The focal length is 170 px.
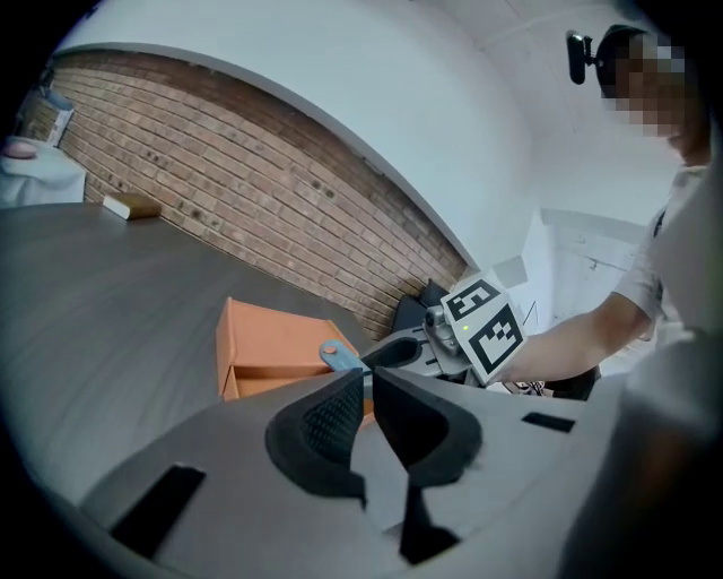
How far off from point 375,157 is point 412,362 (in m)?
0.765

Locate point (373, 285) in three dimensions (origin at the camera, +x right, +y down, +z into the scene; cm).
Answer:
(5.8, -0.9, 92.2)

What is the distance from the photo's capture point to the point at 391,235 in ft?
2.851

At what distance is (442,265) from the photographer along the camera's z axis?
1.081 meters

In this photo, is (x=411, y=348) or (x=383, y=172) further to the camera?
(x=383, y=172)

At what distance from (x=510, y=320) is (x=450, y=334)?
61 millimetres

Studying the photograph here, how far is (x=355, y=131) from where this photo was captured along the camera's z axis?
0.520 metres

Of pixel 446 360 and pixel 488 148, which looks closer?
pixel 446 360

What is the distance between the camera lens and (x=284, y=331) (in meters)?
0.286

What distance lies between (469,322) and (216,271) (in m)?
0.625

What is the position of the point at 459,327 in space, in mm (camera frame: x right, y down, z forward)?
(87, 37, 140)

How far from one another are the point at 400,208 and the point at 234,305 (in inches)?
33.23

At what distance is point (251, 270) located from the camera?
0.611 meters

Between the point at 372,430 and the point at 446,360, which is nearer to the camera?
the point at 446,360

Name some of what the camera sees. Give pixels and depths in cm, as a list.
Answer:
- box (277, 345): 24.4 cm

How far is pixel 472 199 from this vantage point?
0.834 meters

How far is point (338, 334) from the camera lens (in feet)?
1.274

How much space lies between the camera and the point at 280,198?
0.619 metres
